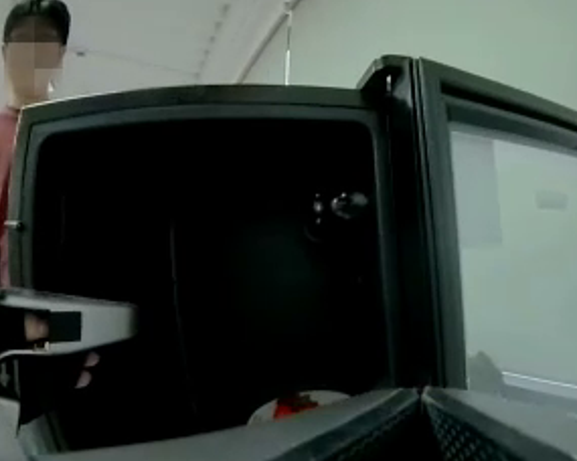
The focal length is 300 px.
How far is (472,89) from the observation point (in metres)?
0.205

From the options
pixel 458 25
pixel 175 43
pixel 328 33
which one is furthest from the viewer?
pixel 175 43

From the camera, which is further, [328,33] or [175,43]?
[175,43]

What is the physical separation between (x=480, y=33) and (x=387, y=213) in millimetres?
859

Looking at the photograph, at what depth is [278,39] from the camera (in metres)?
2.194

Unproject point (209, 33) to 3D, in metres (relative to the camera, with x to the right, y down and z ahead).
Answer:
(-0.872, -1.853, 2.865)

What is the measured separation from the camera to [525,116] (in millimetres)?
216

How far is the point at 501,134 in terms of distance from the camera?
0.231 meters

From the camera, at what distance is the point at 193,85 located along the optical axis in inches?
10.36

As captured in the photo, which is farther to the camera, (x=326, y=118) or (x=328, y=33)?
(x=328, y=33)

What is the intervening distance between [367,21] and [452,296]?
1.436 meters

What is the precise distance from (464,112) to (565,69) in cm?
62.2

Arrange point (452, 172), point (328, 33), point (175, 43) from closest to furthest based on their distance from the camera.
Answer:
point (452, 172) → point (328, 33) → point (175, 43)

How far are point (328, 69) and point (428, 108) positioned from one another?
149.8 centimetres

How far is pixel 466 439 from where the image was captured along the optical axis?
0.216 ft

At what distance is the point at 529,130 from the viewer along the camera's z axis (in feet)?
0.742

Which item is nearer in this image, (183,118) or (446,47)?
(183,118)

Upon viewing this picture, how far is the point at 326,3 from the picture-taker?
1.563 metres

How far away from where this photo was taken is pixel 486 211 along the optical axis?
0.237m

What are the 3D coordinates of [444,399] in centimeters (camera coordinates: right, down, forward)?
(4.6, 5.6, 8.1)

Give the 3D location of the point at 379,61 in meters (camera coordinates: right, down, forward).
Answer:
(0.065, -0.140, 0.228)

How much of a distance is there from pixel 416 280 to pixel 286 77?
6.833 ft

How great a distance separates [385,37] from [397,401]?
1363mm
